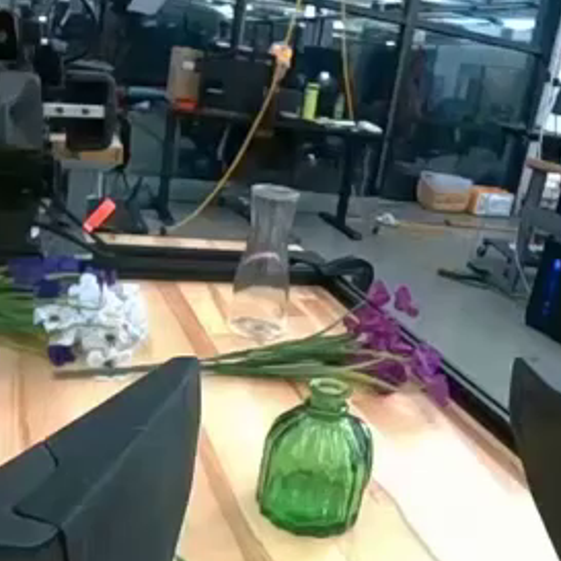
width (the green vase) (millimetres) ... 63
true length of the green vase (millimetres) ... 90
